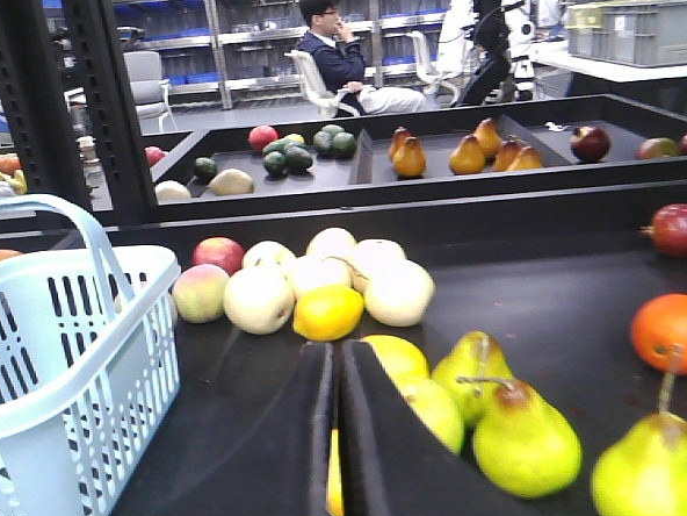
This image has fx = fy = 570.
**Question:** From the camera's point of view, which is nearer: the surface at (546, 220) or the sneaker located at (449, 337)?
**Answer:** Not in the image

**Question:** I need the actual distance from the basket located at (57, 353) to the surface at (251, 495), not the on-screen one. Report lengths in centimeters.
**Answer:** 63.4

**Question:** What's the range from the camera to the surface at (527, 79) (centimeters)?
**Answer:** 227.9

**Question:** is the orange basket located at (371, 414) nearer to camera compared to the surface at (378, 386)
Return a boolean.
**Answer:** Not in this picture

